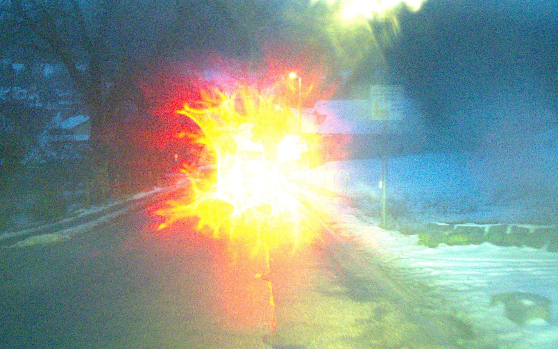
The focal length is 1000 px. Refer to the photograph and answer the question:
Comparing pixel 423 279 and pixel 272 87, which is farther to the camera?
pixel 272 87

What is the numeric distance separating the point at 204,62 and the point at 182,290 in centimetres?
4120

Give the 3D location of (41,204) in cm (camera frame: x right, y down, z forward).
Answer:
(-876, 124, 3693)

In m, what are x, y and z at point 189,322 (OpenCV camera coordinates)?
(-0.79, 1.37, 9.06)

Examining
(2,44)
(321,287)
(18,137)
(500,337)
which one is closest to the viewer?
(500,337)

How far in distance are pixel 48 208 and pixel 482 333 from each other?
3038 centimetres

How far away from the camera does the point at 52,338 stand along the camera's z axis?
8.46m

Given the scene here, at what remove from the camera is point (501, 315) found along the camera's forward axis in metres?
9.07

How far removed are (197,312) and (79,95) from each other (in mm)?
37797

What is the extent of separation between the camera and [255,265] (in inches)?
565

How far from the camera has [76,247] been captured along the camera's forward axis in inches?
730

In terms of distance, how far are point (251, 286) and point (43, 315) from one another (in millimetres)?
2957

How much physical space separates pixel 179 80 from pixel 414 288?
32936 mm

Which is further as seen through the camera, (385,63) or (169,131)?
(169,131)

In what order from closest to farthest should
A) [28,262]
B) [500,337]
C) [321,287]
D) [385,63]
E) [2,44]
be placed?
[500,337] < [321,287] < [28,262] < [385,63] < [2,44]

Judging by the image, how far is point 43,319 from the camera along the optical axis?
9.59 meters

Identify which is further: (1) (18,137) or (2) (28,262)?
(1) (18,137)

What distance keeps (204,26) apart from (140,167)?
52.2 ft

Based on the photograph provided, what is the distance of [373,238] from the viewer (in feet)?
59.3

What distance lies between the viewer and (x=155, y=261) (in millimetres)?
15417

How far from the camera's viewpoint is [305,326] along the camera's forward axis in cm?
905

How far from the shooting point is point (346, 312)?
985 cm

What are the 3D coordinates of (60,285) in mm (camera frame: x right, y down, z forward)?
(-2665, 1406, 12280)
